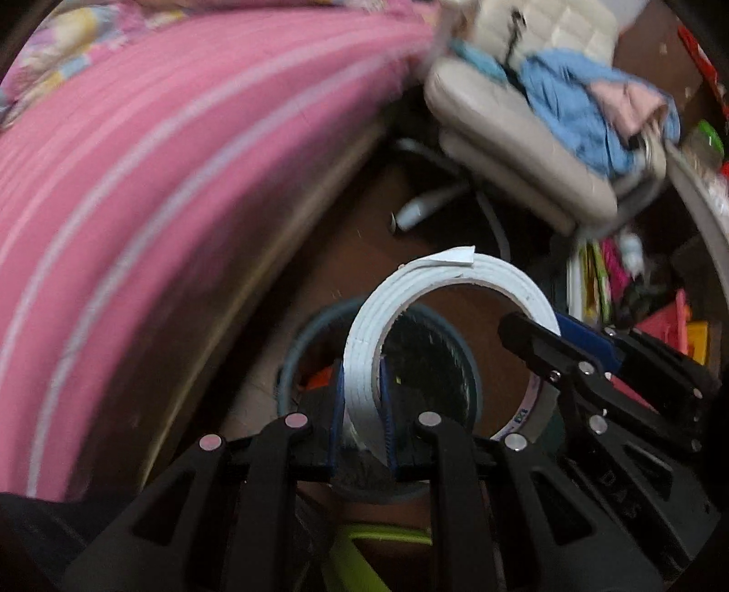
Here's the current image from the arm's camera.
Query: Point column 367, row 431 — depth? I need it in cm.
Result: 10.1
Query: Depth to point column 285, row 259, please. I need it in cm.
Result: 47.3
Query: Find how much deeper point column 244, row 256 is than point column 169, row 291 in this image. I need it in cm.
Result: 12.5
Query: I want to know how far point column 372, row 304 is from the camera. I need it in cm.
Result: 11.5
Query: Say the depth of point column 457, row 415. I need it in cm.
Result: 36.9
